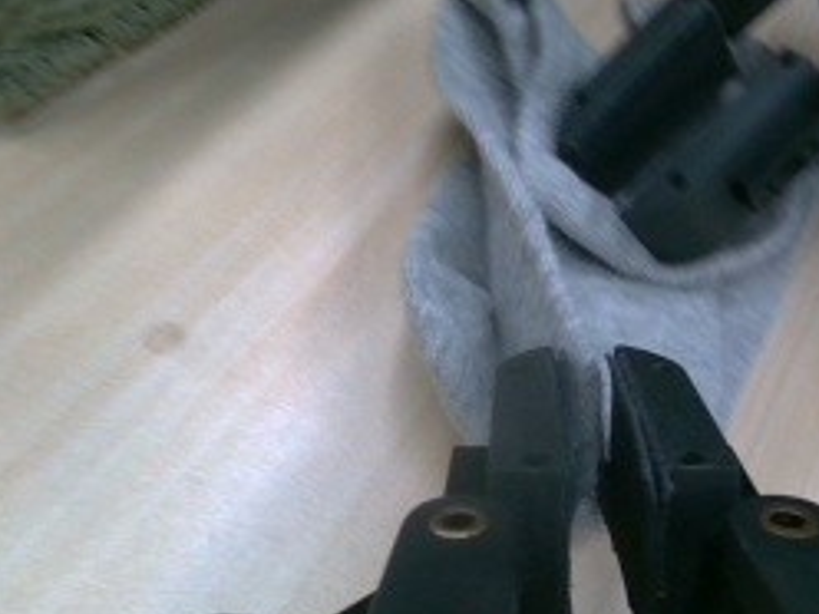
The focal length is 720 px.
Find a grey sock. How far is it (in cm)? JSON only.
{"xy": [533, 272], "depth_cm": 11.0}
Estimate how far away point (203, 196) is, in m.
0.136
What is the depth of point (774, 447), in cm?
14.5
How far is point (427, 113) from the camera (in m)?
0.164
